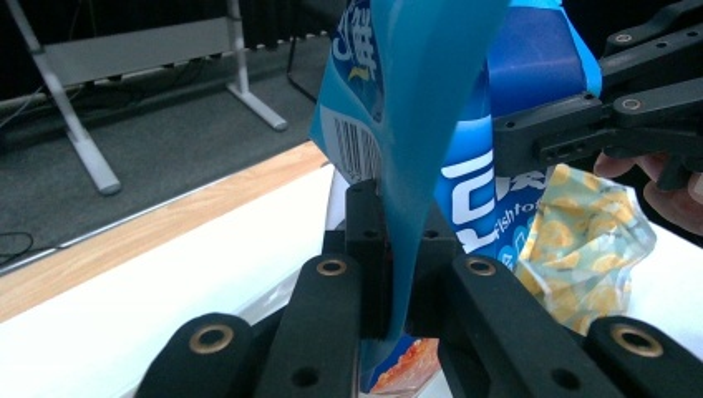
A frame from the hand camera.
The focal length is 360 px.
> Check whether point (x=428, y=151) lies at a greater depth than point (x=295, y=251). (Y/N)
N.
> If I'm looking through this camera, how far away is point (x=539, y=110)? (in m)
0.126
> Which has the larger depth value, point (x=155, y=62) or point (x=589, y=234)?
point (x=155, y=62)
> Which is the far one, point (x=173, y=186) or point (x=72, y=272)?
point (x=173, y=186)
